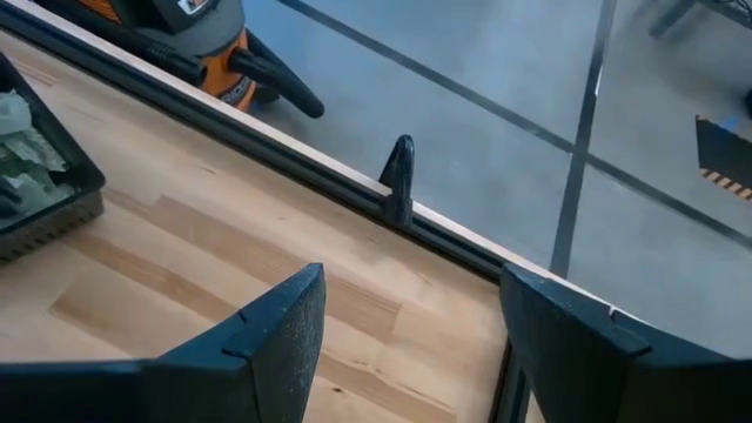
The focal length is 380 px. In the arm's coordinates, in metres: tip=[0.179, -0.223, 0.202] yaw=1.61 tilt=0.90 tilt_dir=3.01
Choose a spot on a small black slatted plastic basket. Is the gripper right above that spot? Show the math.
Small black slatted plastic basket: at (66, 215)
Spot straight below the gripper: (339, 374)
Error right in the picture ≈ -0.200 m
Error up in the picture ≈ 0.091 m
Picture right, in the arm's axes = (cos(yaw), sin(yaw)) = (cos(1.61), sin(1.61)) = (-0.039, 0.999)
Picture up, in the arm's axes = (-sin(yaw), cos(yaw)) = (-0.999, -0.039)
Move = error right × picture right + error up × picture up = -0.200 × (-0.039, 0.999) + 0.091 × (-0.999, -0.039) = (-0.083, -0.203) m
Goal = tip + move = (0.179, -0.223) + (-0.083, -0.203) = (0.096, -0.426) m
Length of the move = √((-0.083)² + (-0.203)²) = 0.219 m
Lined up (within 0.02 m)? 0.219 ≥ 0.02, so no
